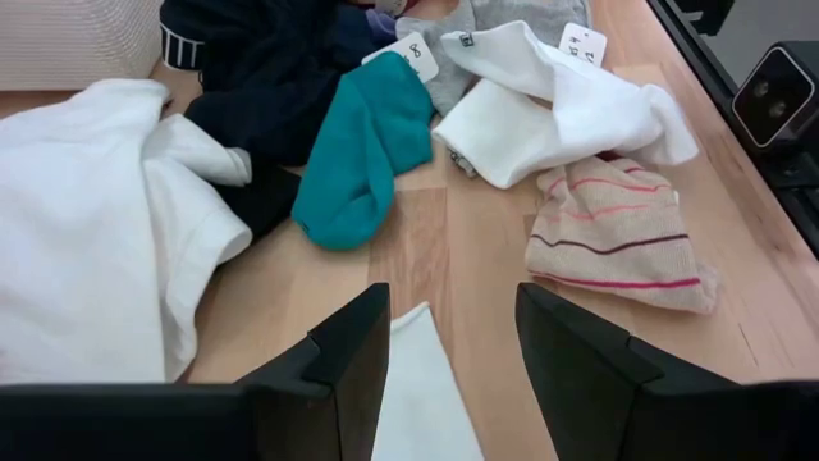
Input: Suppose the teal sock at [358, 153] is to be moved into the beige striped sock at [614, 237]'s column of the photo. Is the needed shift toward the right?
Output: yes
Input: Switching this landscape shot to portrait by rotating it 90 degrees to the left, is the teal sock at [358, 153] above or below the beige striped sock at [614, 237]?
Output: below
